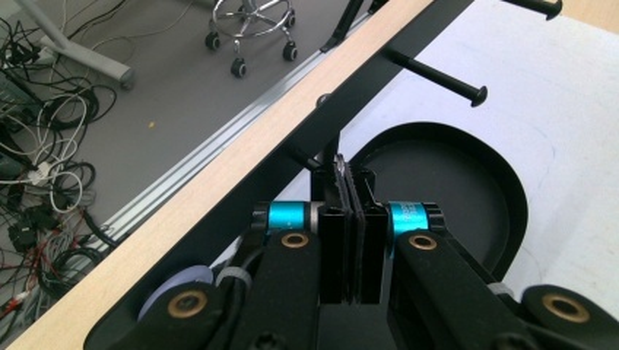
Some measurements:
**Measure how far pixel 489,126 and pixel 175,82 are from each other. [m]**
1.2 meters

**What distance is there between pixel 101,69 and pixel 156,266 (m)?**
1.5 meters

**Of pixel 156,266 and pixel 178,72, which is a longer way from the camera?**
pixel 178,72

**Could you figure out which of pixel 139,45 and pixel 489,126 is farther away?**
pixel 139,45

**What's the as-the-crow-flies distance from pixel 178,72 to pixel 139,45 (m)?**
0.3 meters

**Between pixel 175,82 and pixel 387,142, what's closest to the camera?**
pixel 387,142

